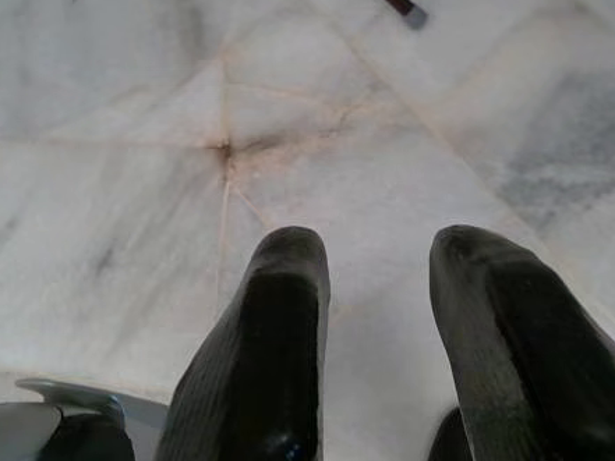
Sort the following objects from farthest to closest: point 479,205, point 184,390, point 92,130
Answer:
point 92,130 → point 479,205 → point 184,390

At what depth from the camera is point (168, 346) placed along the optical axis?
701mm

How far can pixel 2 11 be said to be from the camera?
88.3 centimetres

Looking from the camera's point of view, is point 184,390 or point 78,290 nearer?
point 184,390

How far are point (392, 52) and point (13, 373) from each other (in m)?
0.651

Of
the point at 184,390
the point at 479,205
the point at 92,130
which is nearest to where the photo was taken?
the point at 184,390

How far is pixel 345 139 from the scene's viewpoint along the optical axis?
717 mm

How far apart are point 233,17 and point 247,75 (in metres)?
0.102

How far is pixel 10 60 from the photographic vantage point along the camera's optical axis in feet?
2.826

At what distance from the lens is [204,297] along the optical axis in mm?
705

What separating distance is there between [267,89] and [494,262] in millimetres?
712

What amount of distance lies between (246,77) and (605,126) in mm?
461

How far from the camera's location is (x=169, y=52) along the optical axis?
2.647 ft

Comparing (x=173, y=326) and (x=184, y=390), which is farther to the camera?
(x=173, y=326)

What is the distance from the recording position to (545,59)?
70.3 cm

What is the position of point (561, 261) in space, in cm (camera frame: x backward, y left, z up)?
(-64.6, -29.2, -3.6)

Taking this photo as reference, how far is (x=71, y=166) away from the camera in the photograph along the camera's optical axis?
2.603 feet

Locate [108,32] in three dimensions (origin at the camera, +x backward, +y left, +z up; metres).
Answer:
(-0.838, 0.300, 0.298)

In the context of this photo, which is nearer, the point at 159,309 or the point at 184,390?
the point at 184,390

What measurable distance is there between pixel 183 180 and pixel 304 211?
0.563 feet

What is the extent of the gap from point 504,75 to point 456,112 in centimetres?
7.7

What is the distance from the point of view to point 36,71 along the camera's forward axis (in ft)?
2.781

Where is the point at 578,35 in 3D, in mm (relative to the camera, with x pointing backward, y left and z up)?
(-710, -347, 250)
